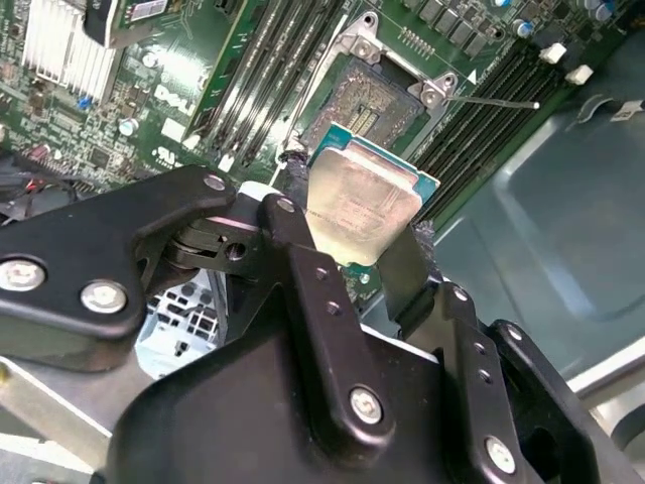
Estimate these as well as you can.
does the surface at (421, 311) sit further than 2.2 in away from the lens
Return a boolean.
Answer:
true
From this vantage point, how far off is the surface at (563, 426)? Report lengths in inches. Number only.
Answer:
3.5
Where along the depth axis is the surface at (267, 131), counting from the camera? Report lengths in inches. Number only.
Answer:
9.6
